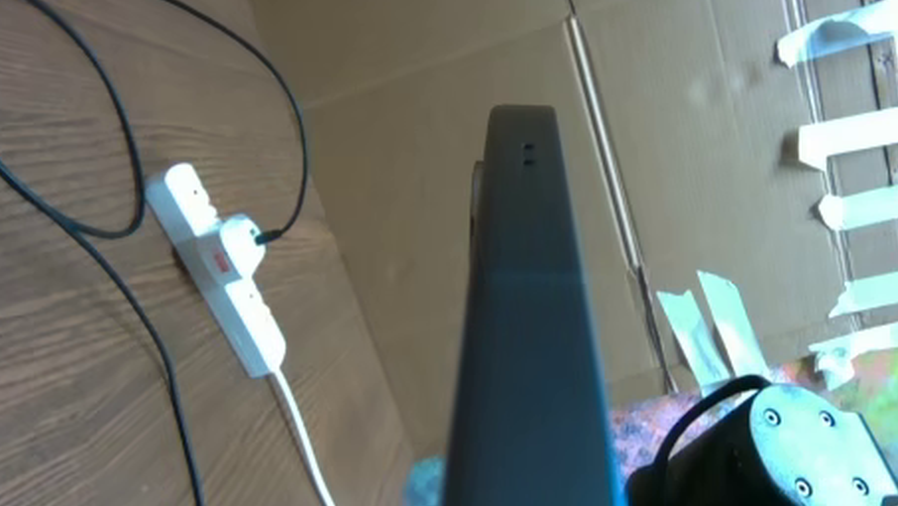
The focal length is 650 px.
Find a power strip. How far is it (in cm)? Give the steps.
Pixel: (215, 243)
Endpoints: (174, 165), (282, 353)
Span in pixels = √((282 − 174)² + (353 − 165)²) = 217 px
Physical span ≈ 19.9 cm
Depth = focal length × physical span ÷ span in pixels = 650 × 19.9 ÷ 217 = 59.6 cm
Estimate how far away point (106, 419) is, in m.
0.419
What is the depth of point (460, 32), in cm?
93.0
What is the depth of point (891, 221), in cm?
97.2
